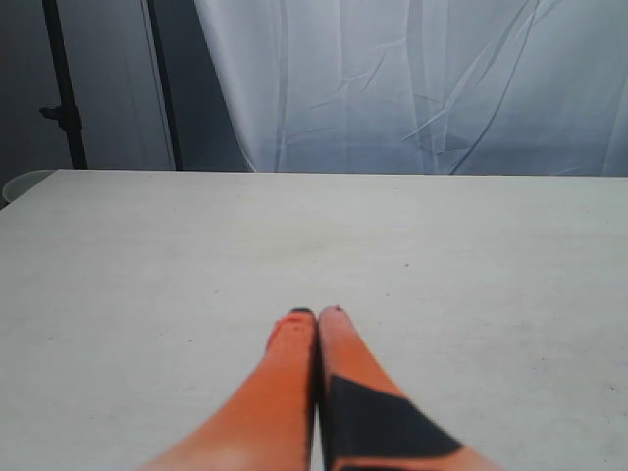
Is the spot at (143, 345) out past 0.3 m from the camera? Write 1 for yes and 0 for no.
1
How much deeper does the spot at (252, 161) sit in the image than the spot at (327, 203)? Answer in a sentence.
The distance from the camera to the spot at (252, 161) minus the distance to the spot at (327, 203) comes out to 0.160 m.
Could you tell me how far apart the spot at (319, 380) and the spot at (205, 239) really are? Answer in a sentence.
As the crow flies, the spot at (319, 380) to the spot at (205, 239) is 0.458 m.
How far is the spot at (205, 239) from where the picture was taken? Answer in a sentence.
The estimated depth of the spot at (205, 239) from the camera is 0.544 m.
